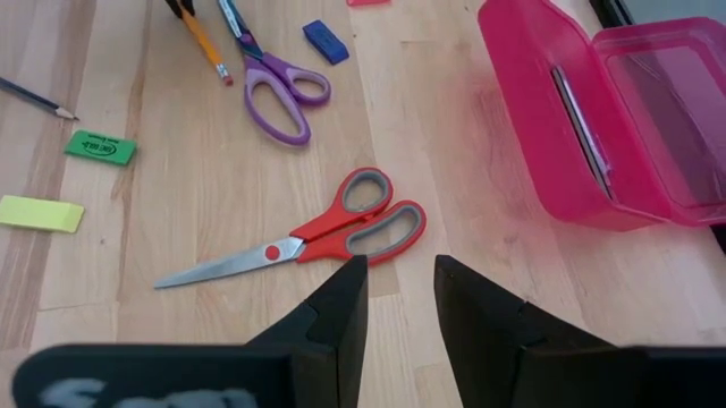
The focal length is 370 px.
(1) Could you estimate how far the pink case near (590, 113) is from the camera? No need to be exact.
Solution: From the lens, the pink case near (590, 113) is about 35 centimeters away.
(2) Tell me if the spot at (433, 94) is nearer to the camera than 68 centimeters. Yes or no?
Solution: yes
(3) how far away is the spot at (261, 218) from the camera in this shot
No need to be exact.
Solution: The spot at (261, 218) has a depth from the camera of 27 centimeters.
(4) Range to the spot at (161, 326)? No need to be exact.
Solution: The camera's distance to the spot at (161, 326) comes out to 23 centimeters.
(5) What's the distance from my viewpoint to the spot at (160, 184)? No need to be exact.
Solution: The depth of the spot at (160, 184) is 27 centimeters.
